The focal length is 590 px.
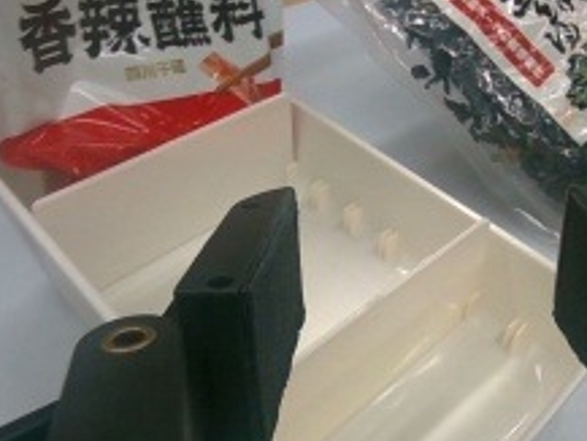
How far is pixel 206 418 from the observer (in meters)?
0.08

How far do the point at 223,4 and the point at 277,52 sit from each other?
0.113ft

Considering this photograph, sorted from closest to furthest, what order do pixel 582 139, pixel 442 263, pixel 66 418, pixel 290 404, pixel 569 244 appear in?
pixel 66 418 → pixel 569 244 → pixel 290 404 → pixel 442 263 → pixel 582 139

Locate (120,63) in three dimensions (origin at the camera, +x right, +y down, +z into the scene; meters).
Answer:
(-0.070, -0.065, 0.266)

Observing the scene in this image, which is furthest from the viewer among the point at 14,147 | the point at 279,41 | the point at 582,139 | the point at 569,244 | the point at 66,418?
the point at 279,41

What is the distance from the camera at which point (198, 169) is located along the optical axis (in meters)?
0.28

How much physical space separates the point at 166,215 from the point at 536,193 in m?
0.18

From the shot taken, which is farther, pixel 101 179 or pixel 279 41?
pixel 279 41

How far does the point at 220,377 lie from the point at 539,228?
0.868ft

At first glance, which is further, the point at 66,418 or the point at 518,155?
the point at 518,155

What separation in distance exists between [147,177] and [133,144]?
1.4 centimetres

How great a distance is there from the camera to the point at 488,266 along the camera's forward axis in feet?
0.77

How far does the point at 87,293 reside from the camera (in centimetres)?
17.1

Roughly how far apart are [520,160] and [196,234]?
16.8cm

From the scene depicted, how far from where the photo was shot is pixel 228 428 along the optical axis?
0.08m

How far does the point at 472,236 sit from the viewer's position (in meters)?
0.22

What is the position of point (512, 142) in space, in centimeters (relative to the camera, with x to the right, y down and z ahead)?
(11.2, -4.0, 28.9)

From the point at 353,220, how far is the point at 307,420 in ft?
0.39

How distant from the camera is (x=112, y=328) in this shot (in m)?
0.08

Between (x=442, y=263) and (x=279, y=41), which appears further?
(x=279, y=41)

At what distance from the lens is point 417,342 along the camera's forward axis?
0.765 feet

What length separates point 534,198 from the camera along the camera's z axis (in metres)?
0.30

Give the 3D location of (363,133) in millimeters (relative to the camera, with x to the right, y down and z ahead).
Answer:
(45, -54, 374)
